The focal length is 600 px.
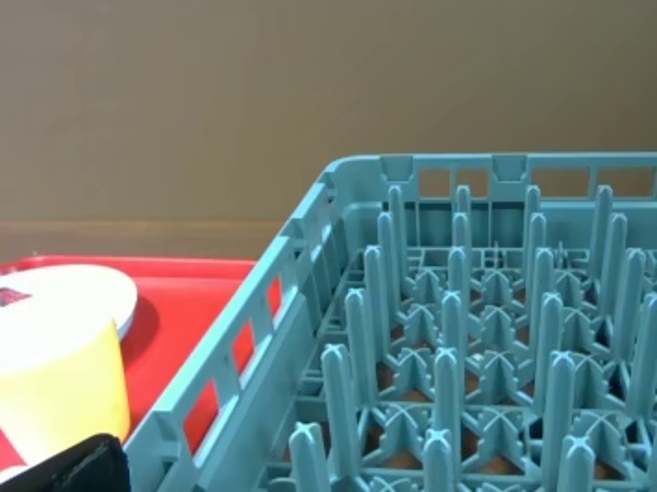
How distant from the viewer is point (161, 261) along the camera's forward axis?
56.6 cm

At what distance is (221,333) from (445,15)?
15.35 inches

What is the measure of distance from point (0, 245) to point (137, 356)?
313 millimetres

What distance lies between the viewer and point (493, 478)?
29.5 cm

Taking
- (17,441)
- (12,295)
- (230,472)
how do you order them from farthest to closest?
(12,295) > (17,441) > (230,472)

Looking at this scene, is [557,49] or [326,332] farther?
[557,49]

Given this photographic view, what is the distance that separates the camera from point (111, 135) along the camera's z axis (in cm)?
67.7

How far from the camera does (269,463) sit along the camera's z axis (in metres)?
0.327

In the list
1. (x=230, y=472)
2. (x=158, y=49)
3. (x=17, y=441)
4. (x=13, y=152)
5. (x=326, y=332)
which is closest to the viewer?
(x=230, y=472)

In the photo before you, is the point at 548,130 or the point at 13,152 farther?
the point at 13,152

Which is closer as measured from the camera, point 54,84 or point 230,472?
point 230,472

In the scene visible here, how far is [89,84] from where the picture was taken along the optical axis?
65.6 cm

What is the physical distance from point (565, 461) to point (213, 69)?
1.699 ft

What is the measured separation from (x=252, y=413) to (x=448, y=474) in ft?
0.372

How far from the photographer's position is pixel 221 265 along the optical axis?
0.551 meters

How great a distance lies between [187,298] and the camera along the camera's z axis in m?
0.524

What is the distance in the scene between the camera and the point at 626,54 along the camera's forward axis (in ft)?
1.704

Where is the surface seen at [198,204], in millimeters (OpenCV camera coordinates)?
(-140, -46, 690)

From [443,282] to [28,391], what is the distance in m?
0.286

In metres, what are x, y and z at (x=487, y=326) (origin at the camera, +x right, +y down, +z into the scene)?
(0.109, 0.055, 0.399)

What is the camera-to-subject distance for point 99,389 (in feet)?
1.127

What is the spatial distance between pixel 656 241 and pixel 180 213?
1.620 feet

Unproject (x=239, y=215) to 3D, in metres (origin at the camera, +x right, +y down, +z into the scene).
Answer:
(-0.095, -0.034, 0.684)
